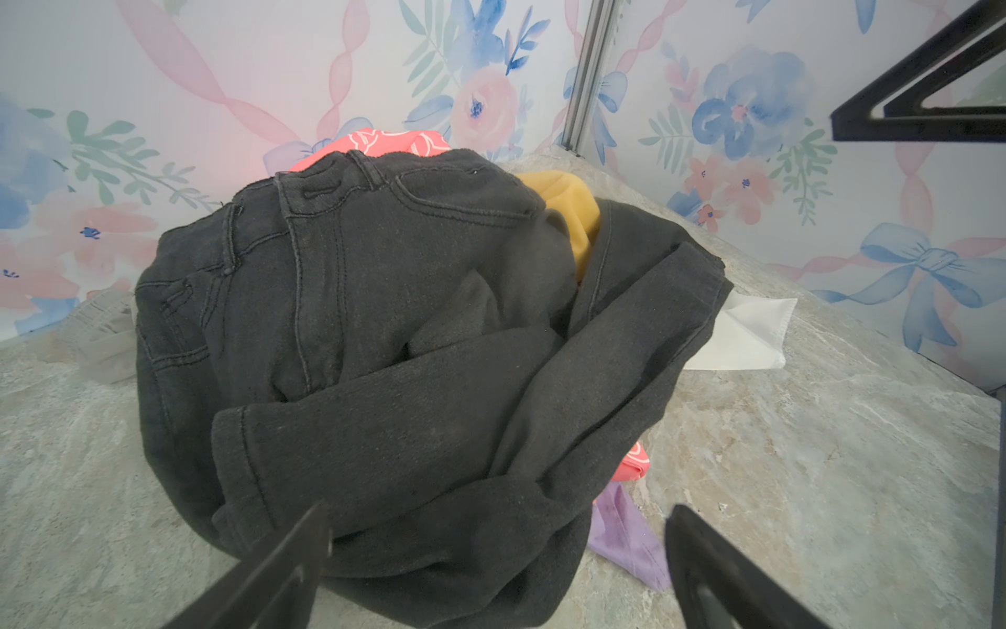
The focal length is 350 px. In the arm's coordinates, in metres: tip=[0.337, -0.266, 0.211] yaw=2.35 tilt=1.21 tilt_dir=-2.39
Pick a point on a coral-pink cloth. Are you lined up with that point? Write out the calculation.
Coral-pink cloth: at (375, 142)
Spot straight below the gripper: (474, 589)
Error right in the picture ≈ -0.105 m
Error up in the picture ≈ 0.309 m
Picture right, in the arm's axes = (cos(yaw), sin(yaw)) = (cos(2.35), sin(2.35)) = (-0.703, 0.711)
Picture up, in the arm's axes = (-sin(yaw), cos(yaw)) = (-0.711, -0.703)
Move = error right · picture right + error up · picture up = -0.105 · (-0.703, 0.711) + 0.309 · (-0.711, -0.703) = (-0.146, -0.292) m
New position = tip + move = (0.337, -0.266) + (-0.146, -0.292) = (0.191, -0.558) m
Distance to move = √((-0.146)² + (-0.292)²) = 0.326 m
Lined up (within 0.02 m)? 0.326 ≥ 0.02, so no
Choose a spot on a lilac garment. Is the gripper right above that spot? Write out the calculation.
Lilac garment: at (623, 540)
Spot straight below the gripper: (474, 589)
Error right in the picture ≈ 0.116 m
Error up in the picture ≈ 0.039 m
Picture right, in the arm's axes = (cos(yaw), sin(yaw)) = (cos(2.35), sin(2.35)) = (-0.703, 0.711)
Picture up, in the arm's axes = (-sin(yaw), cos(yaw)) = (-0.711, -0.703)
Move = error right · picture right + error up · picture up = 0.116 · (-0.703, 0.711) + 0.039 · (-0.711, -0.703) = (-0.109, 0.055) m
New position = tip + move = (0.337, -0.266) + (-0.109, 0.055) = (0.228, -0.211) m
Distance to move = √((-0.109)² + 0.055²) = 0.122 m
Lined up (within 0.02 m)? 0.122 ≥ 0.02, so no
